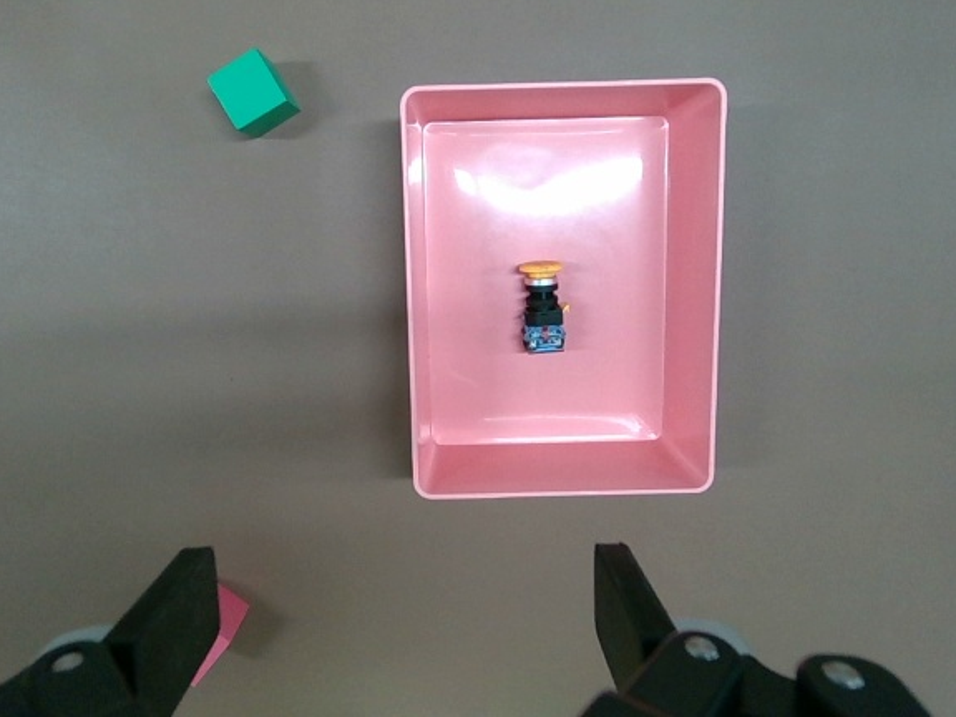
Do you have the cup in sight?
no
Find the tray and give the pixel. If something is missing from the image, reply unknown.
column 412, row 286
